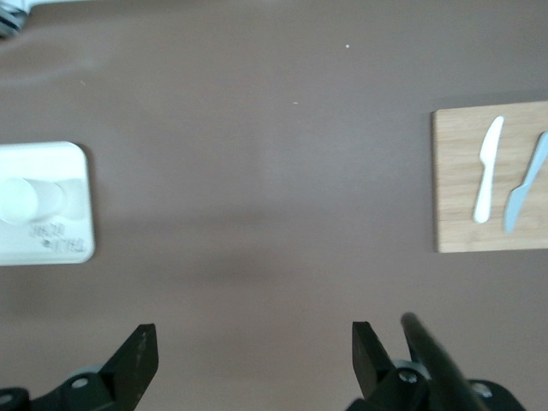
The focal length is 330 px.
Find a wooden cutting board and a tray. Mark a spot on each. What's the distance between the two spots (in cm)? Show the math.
Wooden cutting board: pixel (453, 180), depth ≈ 54.9 cm
Tray: pixel (60, 244), depth ≈ 61.6 cm
Offset in the image plane ≈ 70.9 cm
Depth offset = 61.6 - 54.9 = 6.7 cm
Total distance = sqrt(offset in the image plane^2 + depth offset^2) = sqrt(70.9^2 + 6.7^2) = 71.2 cm
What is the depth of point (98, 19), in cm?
57.9
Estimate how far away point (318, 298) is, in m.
0.592
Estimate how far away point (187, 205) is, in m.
0.596
